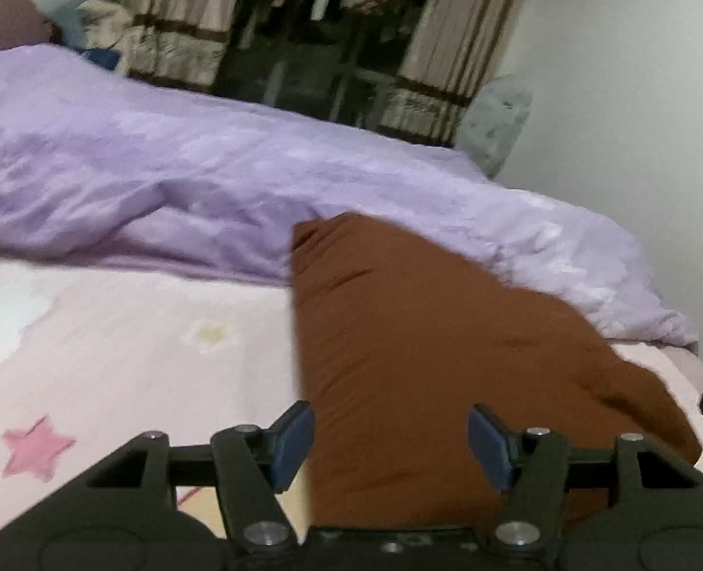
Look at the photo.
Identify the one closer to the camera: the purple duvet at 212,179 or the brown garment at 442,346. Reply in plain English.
It looks like the brown garment is nearer.
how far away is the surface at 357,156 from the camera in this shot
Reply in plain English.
Maybe 76.4 centimeters.
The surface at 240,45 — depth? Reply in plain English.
About 288.4 centimeters.
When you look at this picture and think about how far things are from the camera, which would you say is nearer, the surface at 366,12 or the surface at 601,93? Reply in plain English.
Going with the surface at 601,93.
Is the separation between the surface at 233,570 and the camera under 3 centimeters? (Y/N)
N.
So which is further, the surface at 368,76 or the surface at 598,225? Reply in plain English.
the surface at 368,76
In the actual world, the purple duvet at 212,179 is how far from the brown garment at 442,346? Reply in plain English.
Close to 37.6 centimeters.
